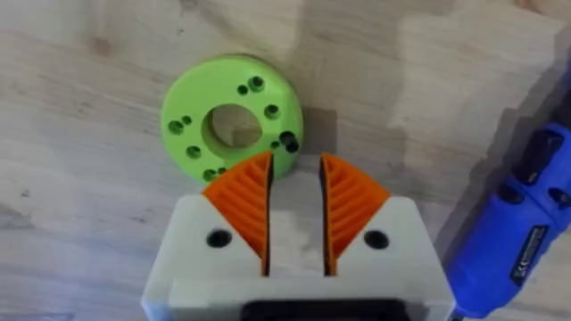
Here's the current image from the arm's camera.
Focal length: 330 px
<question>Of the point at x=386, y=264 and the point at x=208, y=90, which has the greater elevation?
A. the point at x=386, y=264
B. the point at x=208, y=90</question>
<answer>A</answer>
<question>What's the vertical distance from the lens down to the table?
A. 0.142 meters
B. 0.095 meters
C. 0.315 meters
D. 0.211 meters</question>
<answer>D</answer>
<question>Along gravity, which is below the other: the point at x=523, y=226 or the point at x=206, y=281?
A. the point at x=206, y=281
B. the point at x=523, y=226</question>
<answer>B</answer>
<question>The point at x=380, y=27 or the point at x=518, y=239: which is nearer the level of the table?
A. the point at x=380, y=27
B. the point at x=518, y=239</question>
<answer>A</answer>
